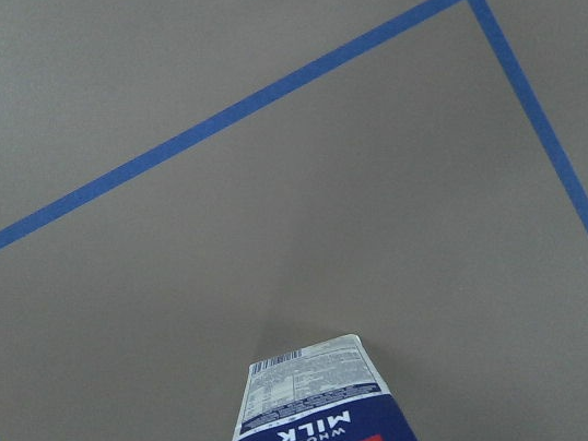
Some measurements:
Range to the spot at (90, 55) (mm)? Just the number.
317

How far does the spot at (16, 324) lie from the point of view of this shot (mm)? Just the number.
314

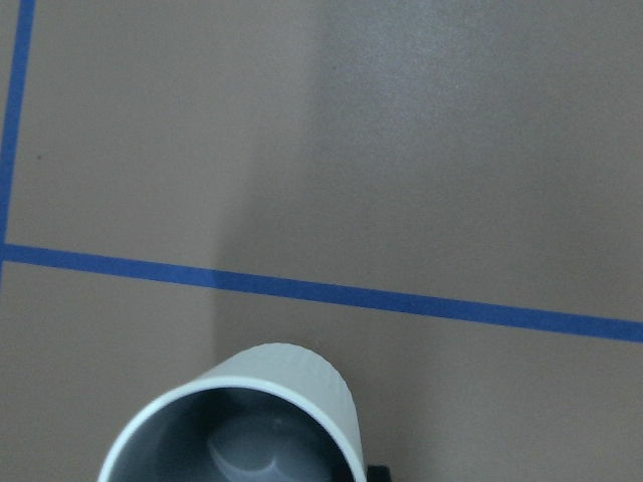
Range to the spot at (177, 290) (mm)? Just the number.
278

How far does the spot at (539, 94) lie from the point of view of this shot (mm)? Just the number.
251

